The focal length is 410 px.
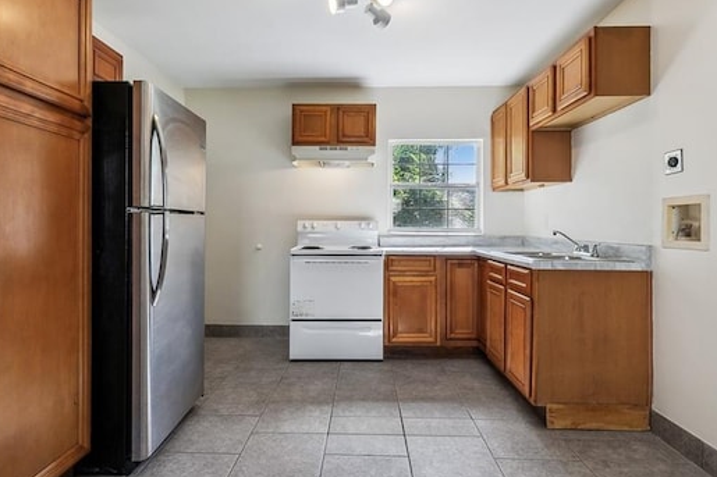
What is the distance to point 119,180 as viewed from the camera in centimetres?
181

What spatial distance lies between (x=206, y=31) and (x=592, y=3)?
2.58 m

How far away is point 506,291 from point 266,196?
248 centimetres

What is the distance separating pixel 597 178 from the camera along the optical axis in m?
2.83

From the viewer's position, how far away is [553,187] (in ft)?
11.5

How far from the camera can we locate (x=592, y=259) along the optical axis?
8.12 ft

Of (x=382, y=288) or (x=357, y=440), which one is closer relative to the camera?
(x=357, y=440)

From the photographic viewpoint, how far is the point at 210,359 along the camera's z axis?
3.51m

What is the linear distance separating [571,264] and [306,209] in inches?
100

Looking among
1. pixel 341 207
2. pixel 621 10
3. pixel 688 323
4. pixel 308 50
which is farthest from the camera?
pixel 341 207

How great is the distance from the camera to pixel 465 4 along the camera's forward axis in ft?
8.45

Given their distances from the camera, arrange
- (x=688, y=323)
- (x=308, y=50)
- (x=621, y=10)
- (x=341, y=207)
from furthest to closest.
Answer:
(x=341, y=207), (x=308, y=50), (x=621, y=10), (x=688, y=323)

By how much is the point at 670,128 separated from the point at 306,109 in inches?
107

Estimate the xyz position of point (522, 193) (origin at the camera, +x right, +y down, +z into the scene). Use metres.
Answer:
(1.64, -0.45, 4.17)

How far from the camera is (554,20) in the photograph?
2780mm

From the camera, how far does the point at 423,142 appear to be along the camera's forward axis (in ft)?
13.8

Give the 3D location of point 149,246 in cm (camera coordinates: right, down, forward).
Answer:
(-96, 4, 187)

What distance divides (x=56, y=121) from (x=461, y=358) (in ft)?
10.8

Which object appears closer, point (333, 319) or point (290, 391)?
point (290, 391)

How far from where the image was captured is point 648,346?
7.72 ft

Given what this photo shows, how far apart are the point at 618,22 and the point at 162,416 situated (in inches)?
135

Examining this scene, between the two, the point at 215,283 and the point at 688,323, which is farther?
the point at 215,283

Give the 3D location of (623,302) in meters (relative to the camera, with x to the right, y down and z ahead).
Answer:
(1.48, 0.36, 2.37)
